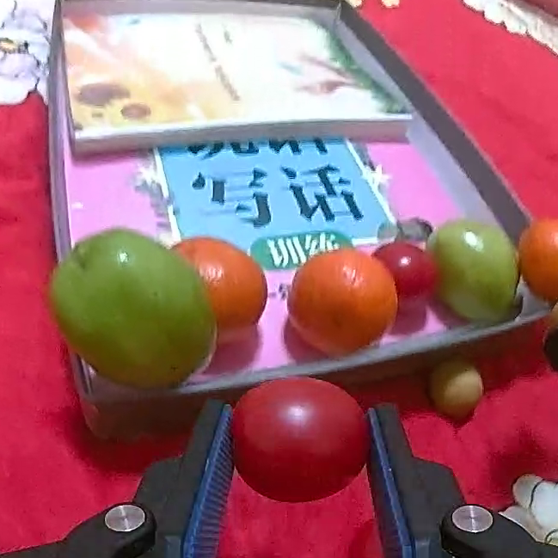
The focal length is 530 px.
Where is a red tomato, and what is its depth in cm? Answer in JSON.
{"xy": [301, 438], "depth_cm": 10.6}
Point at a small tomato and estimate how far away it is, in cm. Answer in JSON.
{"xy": [407, 266], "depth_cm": 22.0}
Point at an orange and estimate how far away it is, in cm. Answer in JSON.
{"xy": [553, 258], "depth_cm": 21.4}
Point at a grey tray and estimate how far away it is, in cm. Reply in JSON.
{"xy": [385, 359], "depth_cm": 18.5}
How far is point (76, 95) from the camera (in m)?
0.253
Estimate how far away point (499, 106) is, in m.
0.380
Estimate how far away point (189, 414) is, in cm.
16.9
